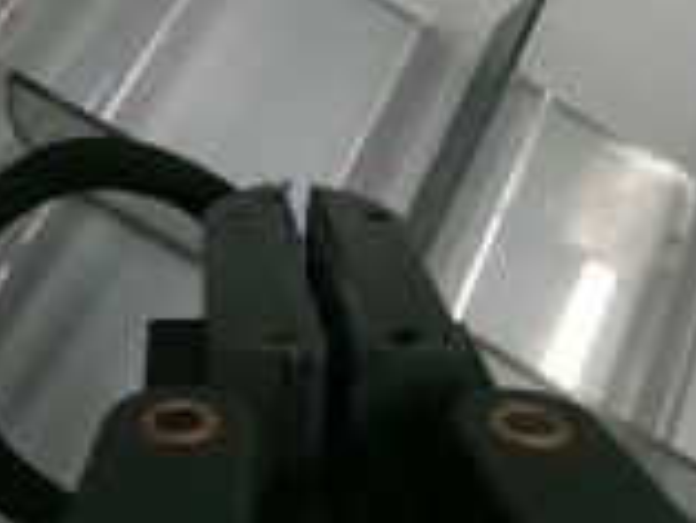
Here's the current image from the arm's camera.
### From the camera's point of view, is point (x=547, y=352) or point (x=59, y=378) farther away?
point (x=547, y=352)

### Where along the depth axis is point (x=520, y=281), counting from the camera?
16.5 cm

### Camera distance of point (x=387, y=343)?
7.9 cm

### How far do you reckon point (x=175, y=117) is from point (x=59, y=378)?
4.6 cm

### What's the range from the camera to point (x=175, y=117)?
15.3 cm

### Work out how far point (x=343, y=42) is from the camera's viewpoint.
16.8 cm

### Estimate the camera's range to point (x=183, y=6).
15.9 cm

